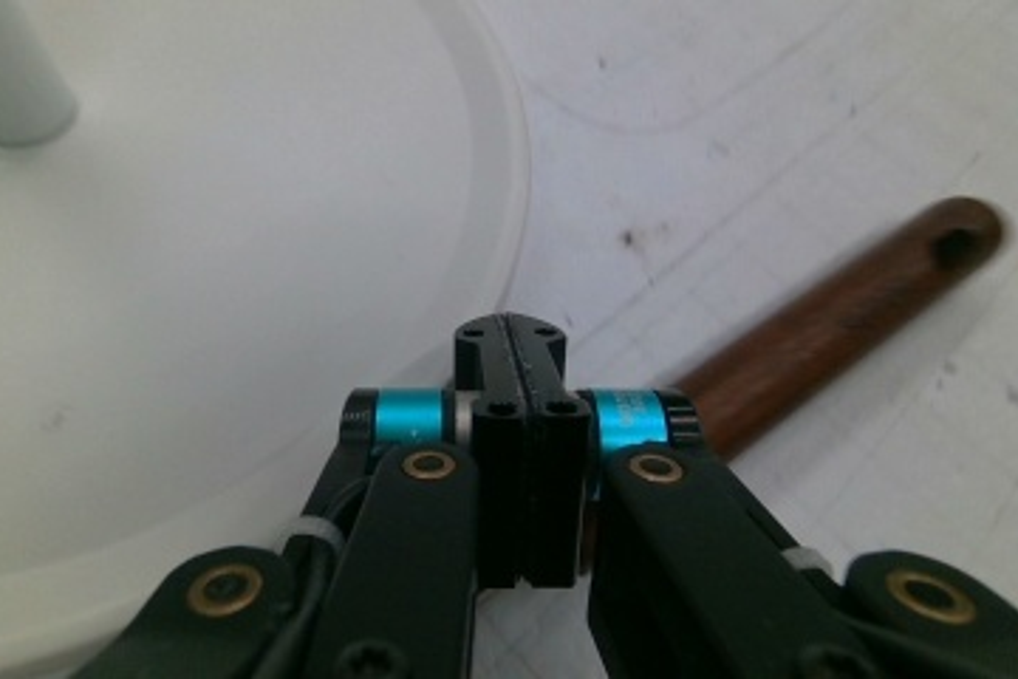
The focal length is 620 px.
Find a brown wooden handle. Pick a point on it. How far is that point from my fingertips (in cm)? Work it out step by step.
Where the fingertips would meet: at (496, 380), depth ~ 11.4 cm
Brown wooden handle: at (781, 360), depth ~ 12.4 cm
Forward = object depth - fingertip depth = 12.4 - 11.4 = 1.0 cm
Right of the fingertips ~ 5.9 cm
Down from the fingertips ~ -0.3 cm
Total distance = sqrt(forward**2 + right**2 + down**2) = sqrt(1.0**2 + 5.9**2 + (-0.3)**2) = 6.0 cm
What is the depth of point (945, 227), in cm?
14.0
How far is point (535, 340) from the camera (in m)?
0.09
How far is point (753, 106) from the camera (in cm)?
16.7
